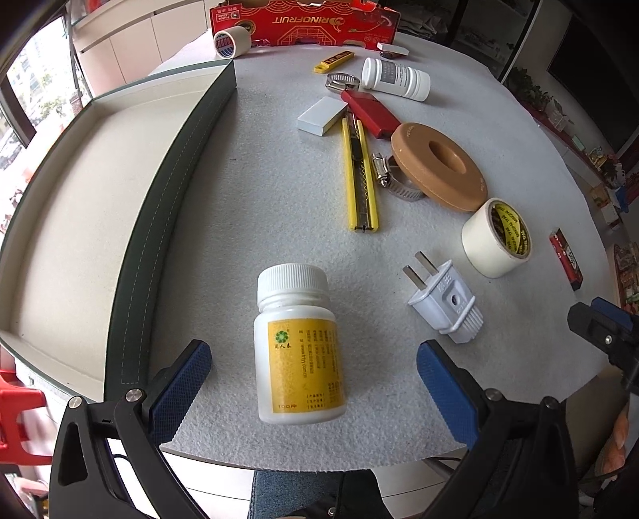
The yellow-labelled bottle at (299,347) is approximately 3.2cm in width.
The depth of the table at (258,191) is 14.7cm.
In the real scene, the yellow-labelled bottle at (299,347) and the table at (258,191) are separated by 10.5cm, point to point.
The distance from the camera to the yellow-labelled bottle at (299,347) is 8.2cm.
